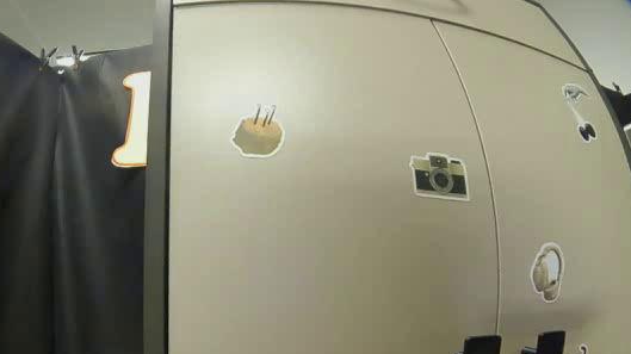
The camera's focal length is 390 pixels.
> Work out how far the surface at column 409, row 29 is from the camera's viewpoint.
35.4cm
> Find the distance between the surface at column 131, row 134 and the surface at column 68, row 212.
25.5cm
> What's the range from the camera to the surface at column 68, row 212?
72.1cm
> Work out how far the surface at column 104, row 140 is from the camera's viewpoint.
80.3cm
